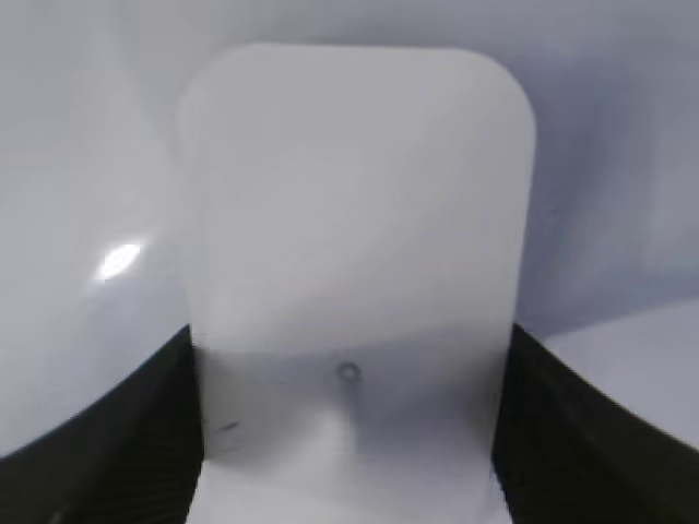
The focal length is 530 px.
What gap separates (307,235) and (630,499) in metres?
0.059

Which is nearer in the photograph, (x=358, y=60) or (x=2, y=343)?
(x=358, y=60)

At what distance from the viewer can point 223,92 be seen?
8.7cm

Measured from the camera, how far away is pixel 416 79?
0.087m

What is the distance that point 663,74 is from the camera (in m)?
0.110

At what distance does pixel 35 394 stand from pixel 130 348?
4.0 cm

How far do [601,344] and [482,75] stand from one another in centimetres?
8.1

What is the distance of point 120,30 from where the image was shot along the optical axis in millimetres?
123

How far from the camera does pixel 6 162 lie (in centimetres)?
13.8

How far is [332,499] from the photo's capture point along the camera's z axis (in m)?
0.112

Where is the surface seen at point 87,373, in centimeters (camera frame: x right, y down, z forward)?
(-8.0, 4.0, 16.4)

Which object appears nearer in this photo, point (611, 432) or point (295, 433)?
point (611, 432)

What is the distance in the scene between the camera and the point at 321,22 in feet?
0.382

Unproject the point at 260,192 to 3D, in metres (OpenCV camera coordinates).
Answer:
(-0.016, -0.008, 0.091)

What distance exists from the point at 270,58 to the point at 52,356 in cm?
12.6

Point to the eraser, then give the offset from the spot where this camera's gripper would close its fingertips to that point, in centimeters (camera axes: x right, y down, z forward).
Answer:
(355, 197), offset (0.2, -3.3, -2.9)

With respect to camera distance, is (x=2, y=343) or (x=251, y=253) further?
(x=2, y=343)

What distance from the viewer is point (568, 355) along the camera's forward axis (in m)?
0.135
